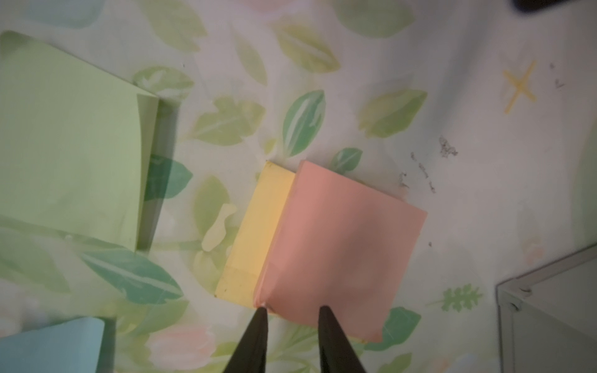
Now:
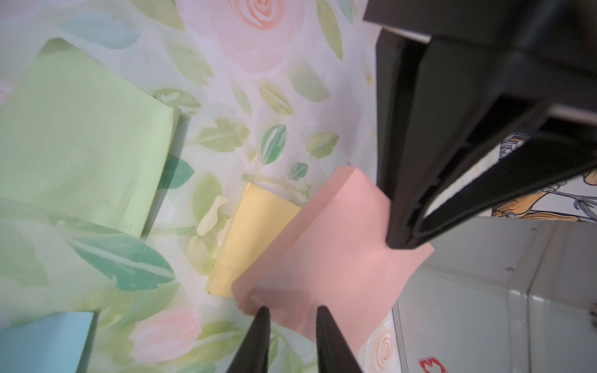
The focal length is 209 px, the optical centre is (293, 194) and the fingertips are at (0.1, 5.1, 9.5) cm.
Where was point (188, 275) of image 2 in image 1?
[196, 292]
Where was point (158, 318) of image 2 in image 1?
[170, 331]
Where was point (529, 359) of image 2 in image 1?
out of view
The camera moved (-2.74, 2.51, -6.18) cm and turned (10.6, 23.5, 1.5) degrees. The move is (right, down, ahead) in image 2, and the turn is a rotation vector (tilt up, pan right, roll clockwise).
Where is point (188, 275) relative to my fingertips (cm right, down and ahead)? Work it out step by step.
Same point in image 1: (196, 292)
Lens distortion: small
Without the rotation = (196, 292) rotated by (-10.6, -23.5, -1.5) degrees = (33, 405)
Parallax in x = 33 − 188 = -155 px
Pixels from centre = 33 − 293 = -260 px
Depth = (focal length × move right − pixels from centre × move ahead) ÷ parallax = (209 × (-2.74) − (-260) × (-6.18)) ÷ (-155) = (-572.66 − 1606.8) ÷ (-155) = -2179.46 ÷ (-155) = 14.1 cm
Right of the camera ≈ -7.1 cm
Down from the camera ≈ 5.1 cm
From the fingertips = (right, down, depth) − fingertips = (-7.1, 5.1, 14.1) − (0.1, 5.1, 9.5) = (-7.2, 0.0, 4.6) cm
Is that point where the fingertips would close? no
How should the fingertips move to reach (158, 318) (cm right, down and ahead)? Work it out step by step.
Same point in image 1: (170, 331)
Lens distortion: small
Without the rotation = (170, 331) rotated by (-10.6, -23.5, -1.5) degrees = (-45, 505)
Parallax in x = -45 − 158 = -203 px
Pixels from centre = -45 − 293 = -338 px
Depth = (focal length × move right − pixels from centre × move ahead) ÷ parallax = (209 × (-2.74) − (-338) × (-6.18)) ÷ (-203) = (-572.66 − 2088.84) ÷ (-203) = -2661.5 ÷ (-203) = 13.1 cm
Right of the camera ≈ -8.5 cm
Down from the camera ≈ 7.2 cm
From the fingertips = (right, down, depth) − fingertips = (-8.5, 7.2, 13.1) − (0.1, 5.1, 9.5) = (-8.6, 2.1, 3.6) cm
Is that point where the fingertips would close? no
